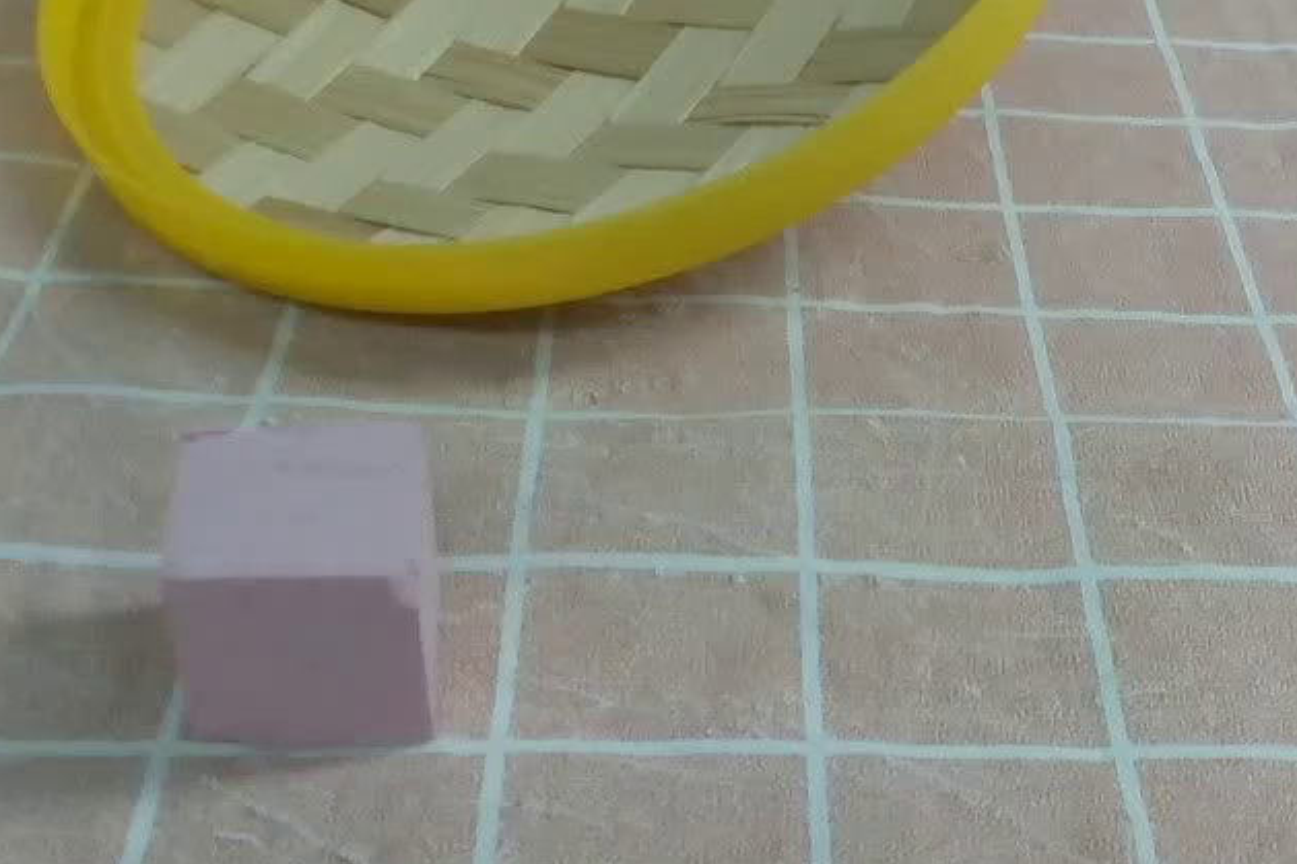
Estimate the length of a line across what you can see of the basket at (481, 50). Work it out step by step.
True size ≈ 20.3 cm
Edges: (42, 56), (1005, 56)
Size in pixels = 1005 − 42 = 963 px
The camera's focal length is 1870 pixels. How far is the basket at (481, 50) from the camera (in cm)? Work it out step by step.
Distance = focal length × true size ÷ size in pixels = 1870 × 20.3 ÷ 963 = 39.4 cm
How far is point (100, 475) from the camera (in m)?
0.32
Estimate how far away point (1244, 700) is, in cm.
30.3
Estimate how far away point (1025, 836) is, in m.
0.28
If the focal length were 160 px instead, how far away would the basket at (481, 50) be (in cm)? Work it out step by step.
Distance = focal length × true size ÷ size in pixels = 160 × 20.3 ÷ 963 = 3.4 cm
